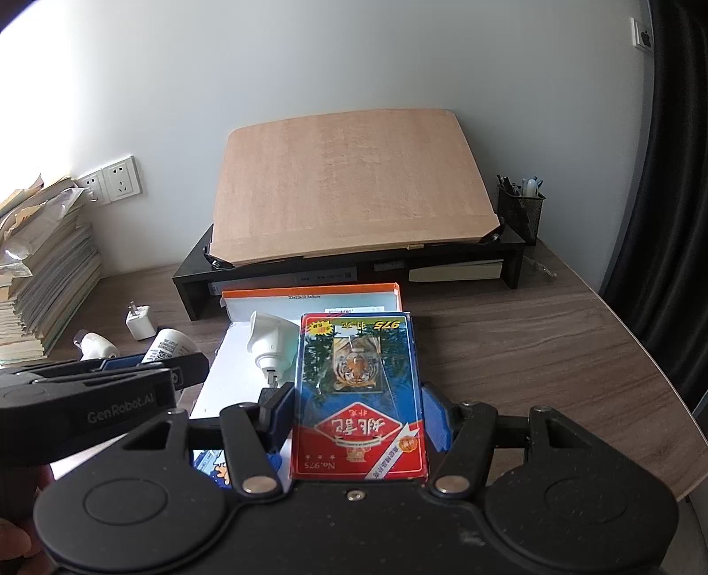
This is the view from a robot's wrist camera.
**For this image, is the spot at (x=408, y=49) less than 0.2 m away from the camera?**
No

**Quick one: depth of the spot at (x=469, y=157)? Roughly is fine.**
0.44 m

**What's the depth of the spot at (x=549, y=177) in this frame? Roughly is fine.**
0.55 m

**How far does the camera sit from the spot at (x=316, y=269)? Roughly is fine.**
0.47 m

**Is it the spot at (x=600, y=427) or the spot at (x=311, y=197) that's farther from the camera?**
The spot at (x=311, y=197)

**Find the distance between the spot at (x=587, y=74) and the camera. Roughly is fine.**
0.41 m

